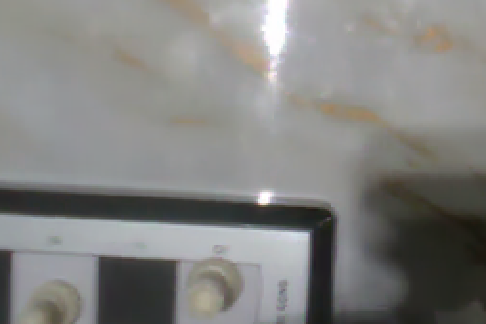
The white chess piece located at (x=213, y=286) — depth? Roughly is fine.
238 mm

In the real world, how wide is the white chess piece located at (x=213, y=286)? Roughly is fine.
15 mm

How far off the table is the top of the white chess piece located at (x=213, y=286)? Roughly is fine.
17 mm

